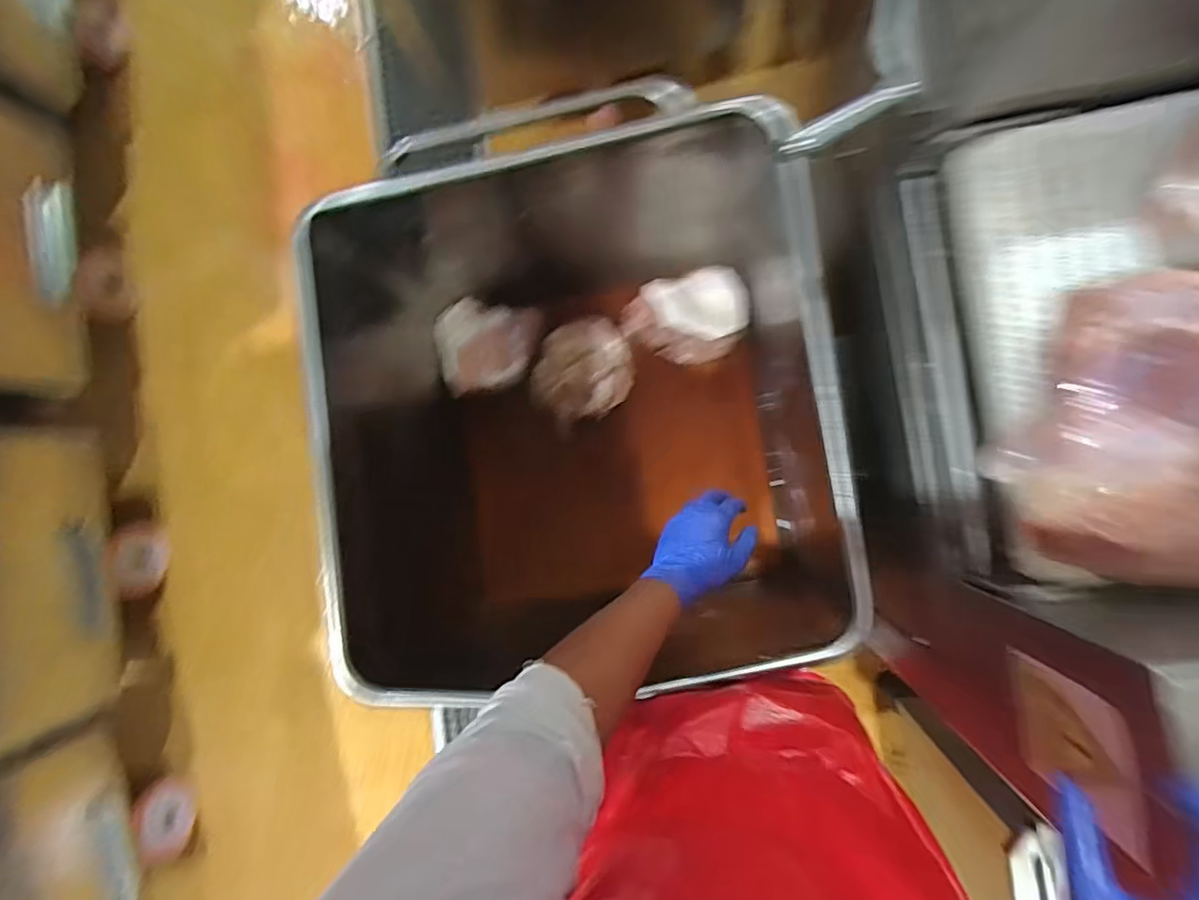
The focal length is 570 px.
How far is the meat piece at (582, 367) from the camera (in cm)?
113.3
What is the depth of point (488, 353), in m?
1.115
